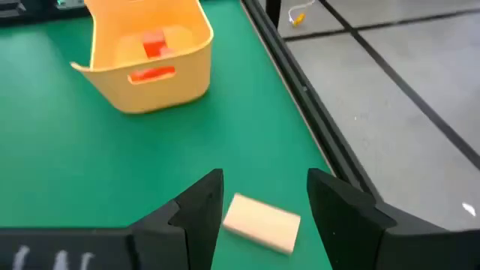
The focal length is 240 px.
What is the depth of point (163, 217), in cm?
6.3
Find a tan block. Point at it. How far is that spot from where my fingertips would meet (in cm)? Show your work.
Where the fingertips would meet: at (265, 178), depth ≈ 10.9 cm
Tan block: at (261, 223), depth ≈ 20.4 cm
Ahead = object depth − fingertip depth = 20.4 − 10.9 = 9.5 cm
Right of the fingertips ≈ 0.6 cm
Down from the fingertips ≈ 5.5 cm
Total distance = √(ahead² + right² + down²) = √(9.5² + 0.6² + 5.5²) = 11.0 cm
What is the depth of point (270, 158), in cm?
25.7
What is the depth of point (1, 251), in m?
0.036
